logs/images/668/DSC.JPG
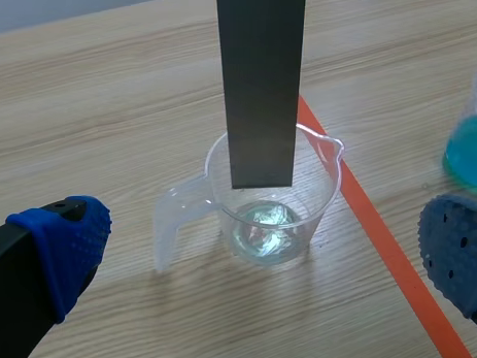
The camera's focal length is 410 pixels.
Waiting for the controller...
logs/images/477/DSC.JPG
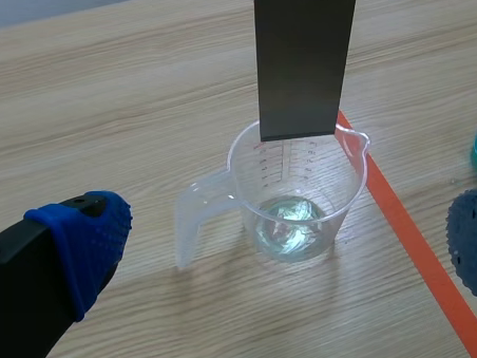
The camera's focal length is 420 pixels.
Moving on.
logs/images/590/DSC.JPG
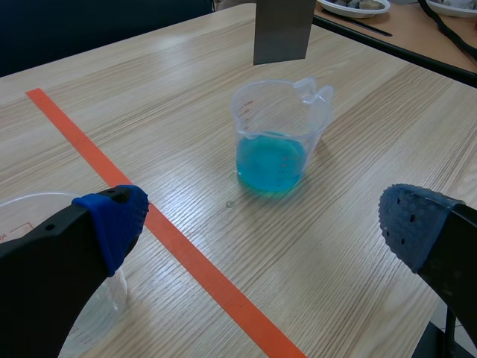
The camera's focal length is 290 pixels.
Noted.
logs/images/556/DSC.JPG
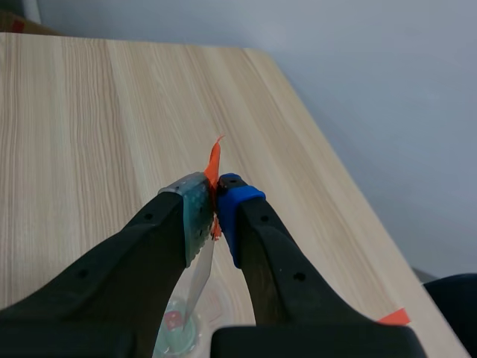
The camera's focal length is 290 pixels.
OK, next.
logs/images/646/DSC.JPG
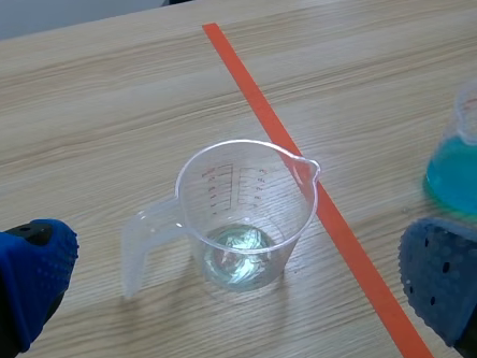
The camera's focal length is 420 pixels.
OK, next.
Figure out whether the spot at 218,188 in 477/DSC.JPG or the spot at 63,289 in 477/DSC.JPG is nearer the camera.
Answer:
The spot at 63,289 in 477/DSC.JPG.
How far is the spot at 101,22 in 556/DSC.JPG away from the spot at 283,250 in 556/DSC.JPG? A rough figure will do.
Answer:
Around 94 centimeters.
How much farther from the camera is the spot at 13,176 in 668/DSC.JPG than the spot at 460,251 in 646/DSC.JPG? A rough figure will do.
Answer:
30 centimeters.
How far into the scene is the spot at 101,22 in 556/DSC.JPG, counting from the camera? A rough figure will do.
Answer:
Around 79 centimeters.
